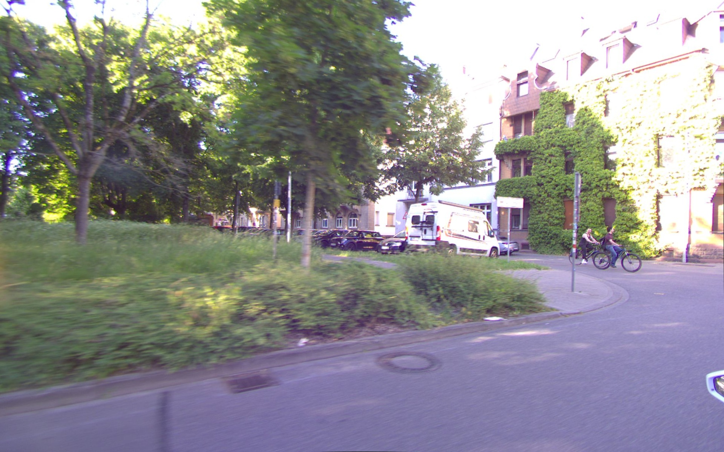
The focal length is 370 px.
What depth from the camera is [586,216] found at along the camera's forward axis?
24691 millimetres

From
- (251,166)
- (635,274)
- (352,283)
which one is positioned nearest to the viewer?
(352,283)

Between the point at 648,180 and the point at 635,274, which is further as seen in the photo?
the point at 648,180

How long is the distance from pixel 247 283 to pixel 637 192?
25912 mm

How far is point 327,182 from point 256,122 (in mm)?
1365

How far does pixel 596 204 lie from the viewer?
24.5 meters

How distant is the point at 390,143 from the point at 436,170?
54.6 ft

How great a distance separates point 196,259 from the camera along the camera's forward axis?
30.8ft

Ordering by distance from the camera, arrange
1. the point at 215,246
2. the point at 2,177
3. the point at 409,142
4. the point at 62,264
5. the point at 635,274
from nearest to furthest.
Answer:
1. the point at 409,142
2. the point at 62,264
3. the point at 215,246
4. the point at 635,274
5. the point at 2,177

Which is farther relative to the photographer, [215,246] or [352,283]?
[215,246]

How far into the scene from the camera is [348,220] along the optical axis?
158 ft

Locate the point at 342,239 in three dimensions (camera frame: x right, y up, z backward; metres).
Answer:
(-1.30, -0.63, -22.19)

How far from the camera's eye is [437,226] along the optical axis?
15820mm

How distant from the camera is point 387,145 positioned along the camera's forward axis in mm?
5969

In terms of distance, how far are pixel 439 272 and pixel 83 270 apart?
7.42m

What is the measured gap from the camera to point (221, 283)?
5.40 m

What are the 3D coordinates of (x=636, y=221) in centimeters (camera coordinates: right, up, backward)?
(1668, 42, -2282)

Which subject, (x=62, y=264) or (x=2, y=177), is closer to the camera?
(x=62, y=264)

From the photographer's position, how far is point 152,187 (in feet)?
69.7

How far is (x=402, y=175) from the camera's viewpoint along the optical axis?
72.1 feet

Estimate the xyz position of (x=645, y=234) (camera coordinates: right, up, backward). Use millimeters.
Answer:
(16948, -364, -22398)

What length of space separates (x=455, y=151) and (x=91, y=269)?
58.8ft

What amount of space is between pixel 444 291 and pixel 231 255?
6164mm
